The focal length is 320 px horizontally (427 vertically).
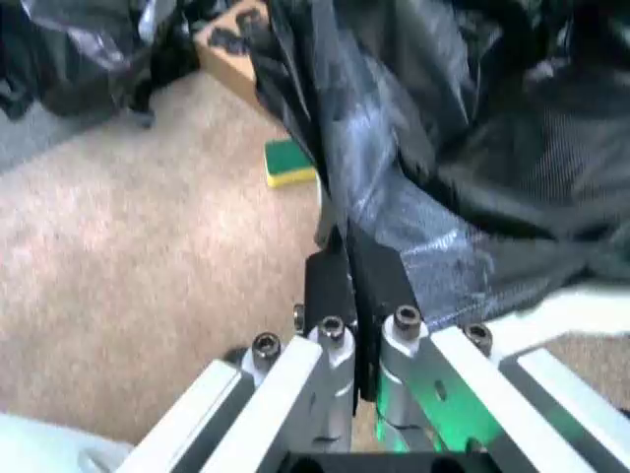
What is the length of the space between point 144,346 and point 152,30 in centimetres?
44.2

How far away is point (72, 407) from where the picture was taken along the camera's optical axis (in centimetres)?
42.0

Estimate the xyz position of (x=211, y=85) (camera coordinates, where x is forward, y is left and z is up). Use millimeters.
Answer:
(722, 230, 260)

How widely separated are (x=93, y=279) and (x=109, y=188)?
141 millimetres

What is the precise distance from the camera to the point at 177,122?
66.1 centimetres

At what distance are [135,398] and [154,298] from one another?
113 millimetres

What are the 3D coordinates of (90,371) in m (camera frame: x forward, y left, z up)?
(0.441, 0.310, -0.139)

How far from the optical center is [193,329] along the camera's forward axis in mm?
482

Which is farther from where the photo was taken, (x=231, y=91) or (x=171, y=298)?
(x=231, y=91)

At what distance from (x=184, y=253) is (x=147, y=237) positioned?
0.069 metres

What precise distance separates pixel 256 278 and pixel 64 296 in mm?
290

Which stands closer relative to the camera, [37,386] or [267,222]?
[37,386]

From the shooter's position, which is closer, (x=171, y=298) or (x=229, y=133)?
(x=171, y=298)

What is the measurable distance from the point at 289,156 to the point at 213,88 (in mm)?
248

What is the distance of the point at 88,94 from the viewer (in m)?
0.556

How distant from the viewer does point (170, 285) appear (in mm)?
507

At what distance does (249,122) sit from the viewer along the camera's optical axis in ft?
2.225

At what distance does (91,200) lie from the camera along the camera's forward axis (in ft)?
1.838

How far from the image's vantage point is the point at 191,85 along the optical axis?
2.353 feet

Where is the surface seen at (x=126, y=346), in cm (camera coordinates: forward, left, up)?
(46.0, 27.0, -11.7)

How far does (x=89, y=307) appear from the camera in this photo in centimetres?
47.9
